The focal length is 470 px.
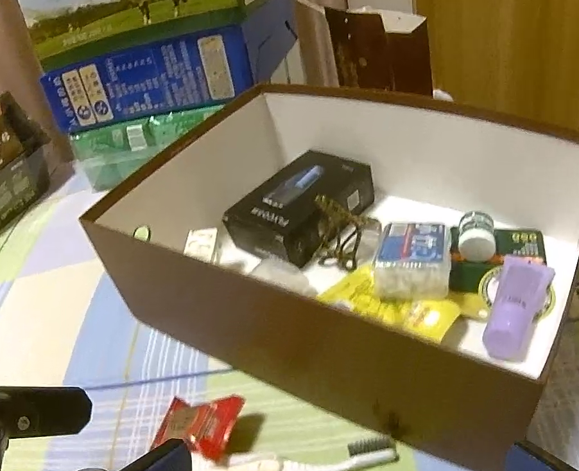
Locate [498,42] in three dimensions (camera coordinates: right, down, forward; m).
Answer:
(0.295, -0.303, 0.630)

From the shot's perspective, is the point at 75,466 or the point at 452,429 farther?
the point at 75,466

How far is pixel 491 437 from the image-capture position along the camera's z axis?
0.217 metres

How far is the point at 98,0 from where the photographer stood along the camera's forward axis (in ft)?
1.484

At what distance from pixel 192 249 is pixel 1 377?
0.240 meters

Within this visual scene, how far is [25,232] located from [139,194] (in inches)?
12.82

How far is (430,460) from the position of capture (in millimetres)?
267

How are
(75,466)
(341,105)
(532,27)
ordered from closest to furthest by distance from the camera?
(75,466)
(341,105)
(532,27)

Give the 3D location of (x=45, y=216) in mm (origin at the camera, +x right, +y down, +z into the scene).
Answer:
(-347, -40, 625)

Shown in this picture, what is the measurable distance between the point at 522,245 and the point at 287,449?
0.872 ft

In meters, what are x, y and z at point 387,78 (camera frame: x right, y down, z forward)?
(0.105, -0.182, 0.521)

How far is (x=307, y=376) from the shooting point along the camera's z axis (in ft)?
0.957

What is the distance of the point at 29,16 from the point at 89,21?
9.3 cm

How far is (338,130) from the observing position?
0.469 m

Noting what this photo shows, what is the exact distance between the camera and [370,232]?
17.57 inches

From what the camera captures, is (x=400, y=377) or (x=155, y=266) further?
(x=155, y=266)

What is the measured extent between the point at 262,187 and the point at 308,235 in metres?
0.075

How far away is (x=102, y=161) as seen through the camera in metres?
0.596

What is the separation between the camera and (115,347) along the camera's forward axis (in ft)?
1.323

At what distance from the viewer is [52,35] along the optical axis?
48.8 cm

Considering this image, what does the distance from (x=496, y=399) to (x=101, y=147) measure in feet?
1.796

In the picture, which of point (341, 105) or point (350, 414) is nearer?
point (350, 414)

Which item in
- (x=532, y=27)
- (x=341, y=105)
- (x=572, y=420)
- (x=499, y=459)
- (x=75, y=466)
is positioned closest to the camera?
(x=499, y=459)
